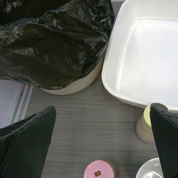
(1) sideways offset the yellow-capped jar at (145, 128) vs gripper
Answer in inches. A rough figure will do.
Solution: 3 in right.
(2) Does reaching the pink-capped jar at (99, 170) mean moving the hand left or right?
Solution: That's left.
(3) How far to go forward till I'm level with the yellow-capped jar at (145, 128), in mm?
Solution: That'd be 55 mm.
